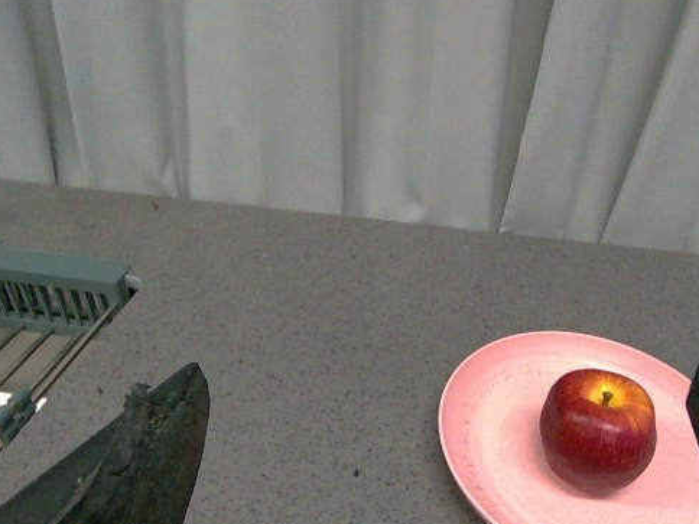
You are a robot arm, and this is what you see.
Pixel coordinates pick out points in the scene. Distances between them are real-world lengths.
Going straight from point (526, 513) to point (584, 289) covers 308 millimetres.
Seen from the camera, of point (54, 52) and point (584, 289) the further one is point (54, 52).
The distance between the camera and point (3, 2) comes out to 689 millimetres.
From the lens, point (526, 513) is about 376 millimetres away.
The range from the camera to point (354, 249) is 676 millimetres.
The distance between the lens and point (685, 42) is 551 millimetres.
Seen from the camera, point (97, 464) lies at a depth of 74 millimetres.
